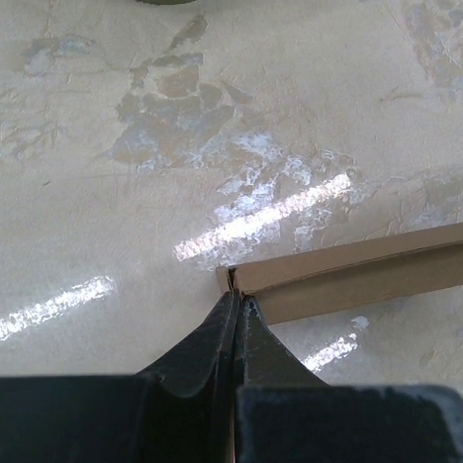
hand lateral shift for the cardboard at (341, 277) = Right by 4 centimeters
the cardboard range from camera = 16 centimeters
